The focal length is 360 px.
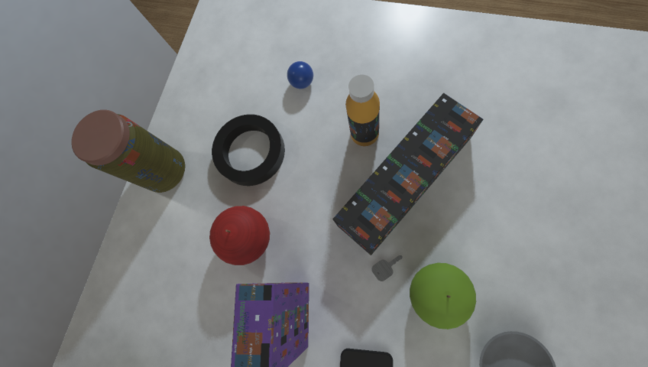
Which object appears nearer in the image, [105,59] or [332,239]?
[332,239]

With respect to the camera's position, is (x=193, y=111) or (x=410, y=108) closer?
(x=410, y=108)

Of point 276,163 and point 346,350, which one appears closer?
point 346,350

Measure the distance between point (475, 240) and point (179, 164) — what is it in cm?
45.4

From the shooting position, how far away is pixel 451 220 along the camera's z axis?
50.1 centimetres

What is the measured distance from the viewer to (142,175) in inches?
19.54

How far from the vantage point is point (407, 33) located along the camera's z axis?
23.17 inches

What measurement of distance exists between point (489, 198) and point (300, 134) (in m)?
0.296

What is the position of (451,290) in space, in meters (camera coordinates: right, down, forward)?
(0.147, 0.123, 0.411)

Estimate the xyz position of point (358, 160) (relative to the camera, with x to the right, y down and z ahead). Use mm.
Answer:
(52, -36, 544)

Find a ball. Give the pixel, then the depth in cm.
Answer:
[299, 75], 55.1 cm

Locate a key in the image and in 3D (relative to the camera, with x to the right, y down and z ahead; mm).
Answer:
(384, 268), at (84, 118, 493)

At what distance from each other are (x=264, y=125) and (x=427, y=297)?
0.340 m

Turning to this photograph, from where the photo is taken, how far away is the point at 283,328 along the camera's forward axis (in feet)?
1.185

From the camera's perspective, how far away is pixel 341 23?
61.2cm

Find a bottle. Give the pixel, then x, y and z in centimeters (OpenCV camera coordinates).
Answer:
(363, 111), at (4.9, -9.0, 44.3)

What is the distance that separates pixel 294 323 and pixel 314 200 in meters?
0.186

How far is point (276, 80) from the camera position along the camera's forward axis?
0.600 m

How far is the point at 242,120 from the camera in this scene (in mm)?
562

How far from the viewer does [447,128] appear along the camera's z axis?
0.467 meters
